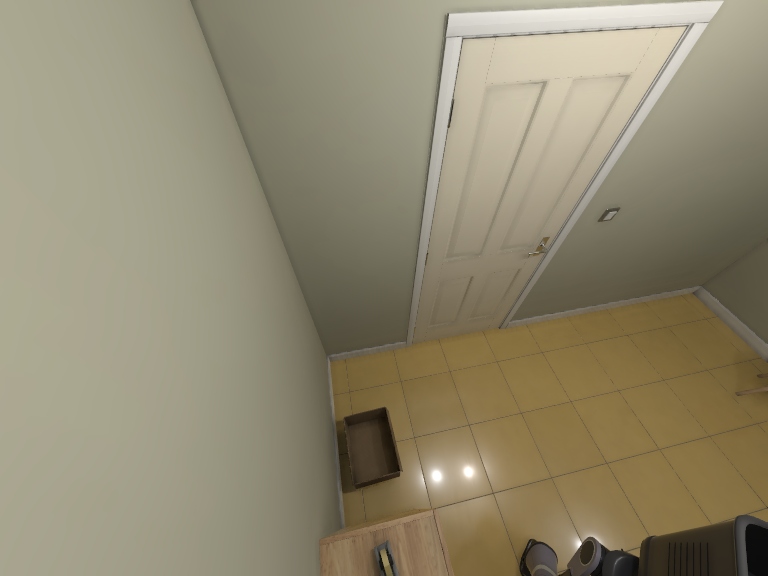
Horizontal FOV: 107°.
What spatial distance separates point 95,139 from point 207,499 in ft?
1.665

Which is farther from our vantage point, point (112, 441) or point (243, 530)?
point (243, 530)

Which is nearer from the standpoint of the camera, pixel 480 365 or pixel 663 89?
pixel 663 89

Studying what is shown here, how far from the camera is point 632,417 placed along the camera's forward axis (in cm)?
206.4

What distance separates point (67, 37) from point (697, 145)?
213.0cm

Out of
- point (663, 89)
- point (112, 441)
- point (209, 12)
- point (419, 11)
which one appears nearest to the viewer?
point (112, 441)

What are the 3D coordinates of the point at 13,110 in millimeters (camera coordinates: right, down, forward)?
(-322, -154, 248)

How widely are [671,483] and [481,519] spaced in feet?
4.141

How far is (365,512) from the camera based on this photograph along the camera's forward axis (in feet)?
5.702

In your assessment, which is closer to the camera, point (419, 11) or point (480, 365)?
point (419, 11)

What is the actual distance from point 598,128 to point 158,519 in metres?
1.701

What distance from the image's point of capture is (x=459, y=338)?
8.055ft

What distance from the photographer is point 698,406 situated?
6.920 feet

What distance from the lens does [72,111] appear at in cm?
30.7

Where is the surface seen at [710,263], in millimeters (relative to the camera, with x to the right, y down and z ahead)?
(2692, -202, 2354)

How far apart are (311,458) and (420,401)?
1136 millimetres

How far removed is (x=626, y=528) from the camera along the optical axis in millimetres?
1690

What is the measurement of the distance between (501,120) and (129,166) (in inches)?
44.68

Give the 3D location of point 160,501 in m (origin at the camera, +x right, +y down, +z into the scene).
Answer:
(-0.267, 0.255, 0.341)

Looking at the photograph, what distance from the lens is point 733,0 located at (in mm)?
907

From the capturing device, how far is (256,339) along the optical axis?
2.473 feet

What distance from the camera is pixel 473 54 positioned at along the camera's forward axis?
88.1cm

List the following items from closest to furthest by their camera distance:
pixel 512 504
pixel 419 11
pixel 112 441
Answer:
pixel 112 441 → pixel 419 11 → pixel 512 504
